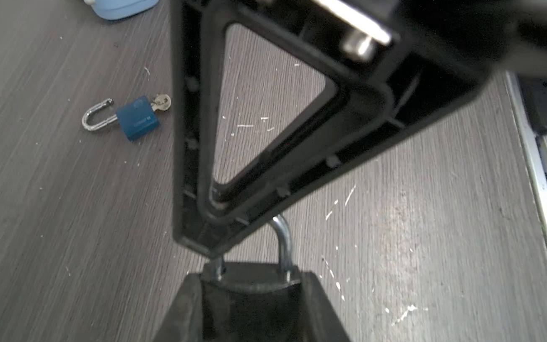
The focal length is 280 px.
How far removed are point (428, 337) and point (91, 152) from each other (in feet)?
1.092

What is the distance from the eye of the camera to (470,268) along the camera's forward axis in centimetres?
25.7

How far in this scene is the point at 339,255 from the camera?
25.5 centimetres

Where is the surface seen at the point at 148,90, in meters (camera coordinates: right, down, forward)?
(-0.143, -0.086, 0.301)

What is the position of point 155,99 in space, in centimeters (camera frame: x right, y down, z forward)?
(-13.1, -7.4, 29.5)

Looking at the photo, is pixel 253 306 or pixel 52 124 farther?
pixel 52 124

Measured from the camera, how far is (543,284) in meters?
0.256

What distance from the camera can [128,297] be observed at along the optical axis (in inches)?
9.34

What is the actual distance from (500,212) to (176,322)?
0.975ft

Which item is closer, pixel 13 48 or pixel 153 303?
pixel 153 303

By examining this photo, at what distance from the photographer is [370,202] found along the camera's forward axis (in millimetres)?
271

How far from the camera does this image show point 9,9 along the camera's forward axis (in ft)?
1.104

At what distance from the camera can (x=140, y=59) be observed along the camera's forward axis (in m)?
0.314

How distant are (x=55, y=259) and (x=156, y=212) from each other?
9.3cm

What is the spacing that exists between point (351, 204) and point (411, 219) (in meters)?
0.052

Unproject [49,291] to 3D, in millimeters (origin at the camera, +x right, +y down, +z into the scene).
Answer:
(-190, 94, 236)

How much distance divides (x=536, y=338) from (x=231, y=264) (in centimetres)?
26.6

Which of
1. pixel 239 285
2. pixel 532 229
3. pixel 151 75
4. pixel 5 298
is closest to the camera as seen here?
pixel 239 285

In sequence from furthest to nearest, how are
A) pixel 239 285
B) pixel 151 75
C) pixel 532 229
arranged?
pixel 151 75, pixel 532 229, pixel 239 285

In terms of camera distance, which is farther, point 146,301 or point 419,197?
point 419,197

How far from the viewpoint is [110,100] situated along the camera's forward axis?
291 mm

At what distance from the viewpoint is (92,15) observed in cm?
33.6
